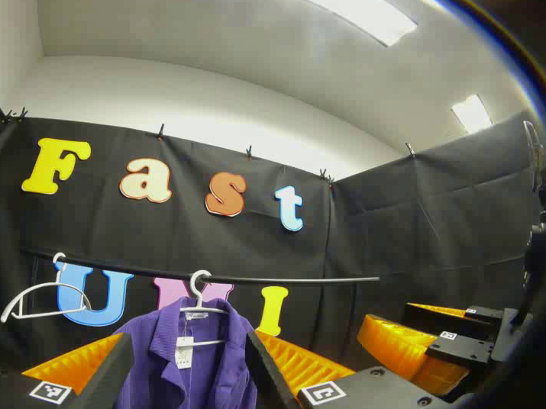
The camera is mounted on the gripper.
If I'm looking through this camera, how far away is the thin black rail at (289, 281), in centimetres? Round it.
49

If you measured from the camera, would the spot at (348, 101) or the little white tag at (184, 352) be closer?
little white tag at (184, 352)

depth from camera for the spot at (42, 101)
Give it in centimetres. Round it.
116

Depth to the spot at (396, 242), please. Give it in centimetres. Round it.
105

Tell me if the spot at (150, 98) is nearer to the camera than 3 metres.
Yep

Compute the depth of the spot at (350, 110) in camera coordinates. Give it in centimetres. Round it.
251

